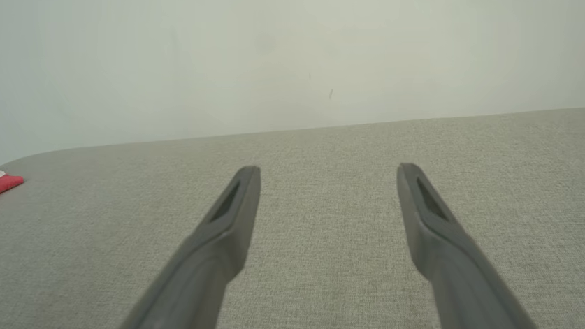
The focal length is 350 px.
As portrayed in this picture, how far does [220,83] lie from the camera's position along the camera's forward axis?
669 millimetres

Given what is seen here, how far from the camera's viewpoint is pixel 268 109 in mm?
668

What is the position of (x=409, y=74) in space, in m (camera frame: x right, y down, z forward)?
(0.202, -0.157, 0.565)

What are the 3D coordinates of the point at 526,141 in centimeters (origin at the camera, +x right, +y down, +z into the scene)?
(24.8, -2.5, 32.7)

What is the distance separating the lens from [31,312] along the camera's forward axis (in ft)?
0.916

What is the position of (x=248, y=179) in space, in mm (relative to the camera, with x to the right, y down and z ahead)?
(-13, 4, 107)

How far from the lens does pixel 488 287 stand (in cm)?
6.3

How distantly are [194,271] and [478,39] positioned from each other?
58.4 centimetres

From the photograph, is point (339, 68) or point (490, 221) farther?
point (339, 68)

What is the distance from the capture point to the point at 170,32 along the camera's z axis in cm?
64.9

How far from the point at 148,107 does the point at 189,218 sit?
0.480 meters

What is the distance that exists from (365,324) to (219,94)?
563 millimetres

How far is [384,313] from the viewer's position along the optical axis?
0.666ft

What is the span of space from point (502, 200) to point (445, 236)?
0.733ft

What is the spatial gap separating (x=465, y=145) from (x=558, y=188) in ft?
0.348

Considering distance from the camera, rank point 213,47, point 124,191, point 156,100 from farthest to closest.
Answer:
1. point 156,100
2. point 213,47
3. point 124,191

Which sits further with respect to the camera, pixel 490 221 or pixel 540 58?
pixel 540 58

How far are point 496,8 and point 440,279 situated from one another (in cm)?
56.5

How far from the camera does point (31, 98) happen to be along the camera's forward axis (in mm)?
806

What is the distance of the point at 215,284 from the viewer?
8.1cm

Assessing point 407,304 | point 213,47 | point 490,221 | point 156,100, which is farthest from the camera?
point 156,100

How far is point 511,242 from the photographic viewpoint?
218 mm

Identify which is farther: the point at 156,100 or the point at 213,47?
the point at 156,100
